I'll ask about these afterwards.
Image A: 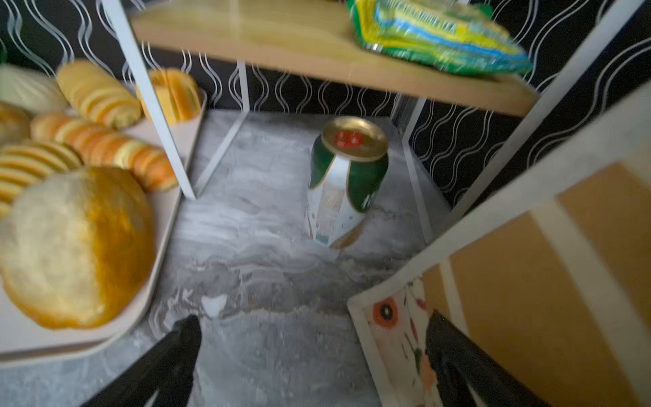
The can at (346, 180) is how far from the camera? 174 millimeters
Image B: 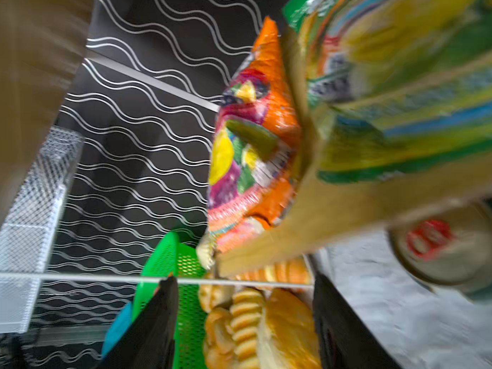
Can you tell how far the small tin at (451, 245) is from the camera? 127 millimeters
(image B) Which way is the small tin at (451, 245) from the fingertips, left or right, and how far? right by 111 millimeters
